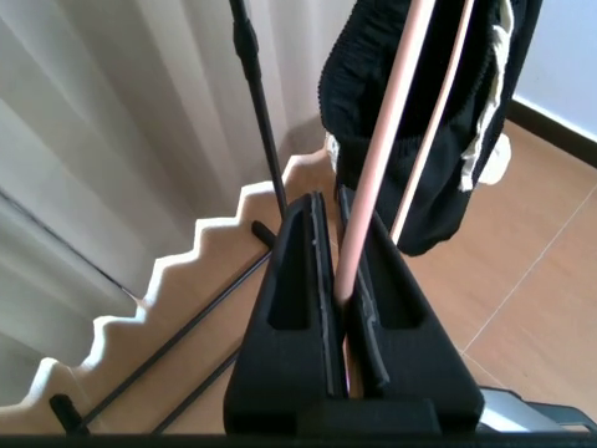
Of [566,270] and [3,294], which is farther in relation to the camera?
[566,270]

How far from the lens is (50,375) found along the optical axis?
118.6cm

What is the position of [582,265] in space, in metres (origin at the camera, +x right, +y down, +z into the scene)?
(0.872, 0.128, 1.231)

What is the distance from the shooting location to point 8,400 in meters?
1.132

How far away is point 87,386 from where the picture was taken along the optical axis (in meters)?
1.170

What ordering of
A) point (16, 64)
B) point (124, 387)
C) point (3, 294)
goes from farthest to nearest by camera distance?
point (124, 387) → point (3, 294) → point (16, 64)

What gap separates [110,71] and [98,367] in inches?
34.47

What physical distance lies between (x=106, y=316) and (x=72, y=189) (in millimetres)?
480

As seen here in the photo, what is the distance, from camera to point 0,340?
975 millimetres

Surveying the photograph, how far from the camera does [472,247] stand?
1309 mm

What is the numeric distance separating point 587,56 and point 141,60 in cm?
132.4

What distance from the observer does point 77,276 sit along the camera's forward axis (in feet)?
3.310

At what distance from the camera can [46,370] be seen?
1171 millimetres

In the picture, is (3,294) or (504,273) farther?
(504,273)

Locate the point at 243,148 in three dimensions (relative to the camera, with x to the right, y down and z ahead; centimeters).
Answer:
(-15.3, -20.8, 111.7)

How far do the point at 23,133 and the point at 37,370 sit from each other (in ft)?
2.491

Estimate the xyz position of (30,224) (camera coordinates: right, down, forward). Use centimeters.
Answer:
(-56.3, 0.1, 84.0)

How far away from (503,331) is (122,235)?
1.081 meters

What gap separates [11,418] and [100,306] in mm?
414

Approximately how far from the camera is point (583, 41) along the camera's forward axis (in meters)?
1.244

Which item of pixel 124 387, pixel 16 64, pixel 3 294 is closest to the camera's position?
pixel 16 64

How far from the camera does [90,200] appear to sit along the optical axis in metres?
0.910
